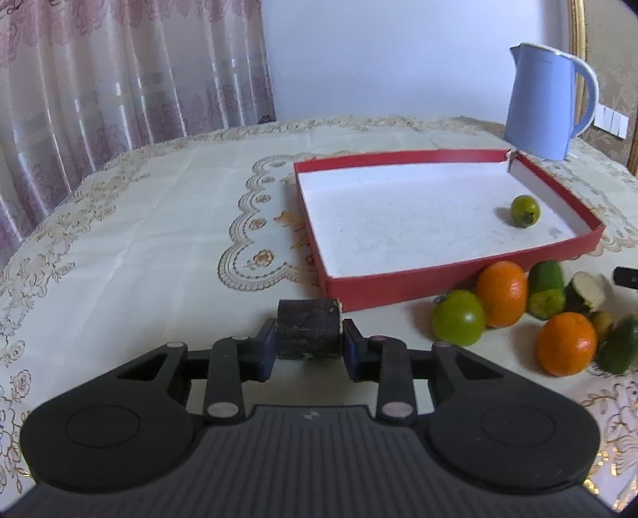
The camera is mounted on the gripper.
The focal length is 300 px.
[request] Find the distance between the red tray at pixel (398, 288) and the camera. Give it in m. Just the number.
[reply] 0.181
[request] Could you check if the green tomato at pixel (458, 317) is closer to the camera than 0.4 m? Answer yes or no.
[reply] Yes.
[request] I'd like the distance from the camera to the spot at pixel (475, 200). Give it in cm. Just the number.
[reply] 29.4
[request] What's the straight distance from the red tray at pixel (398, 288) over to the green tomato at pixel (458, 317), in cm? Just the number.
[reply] 4.3
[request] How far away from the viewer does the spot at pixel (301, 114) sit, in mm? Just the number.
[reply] 1205
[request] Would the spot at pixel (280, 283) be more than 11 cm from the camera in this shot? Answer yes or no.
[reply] Yes.
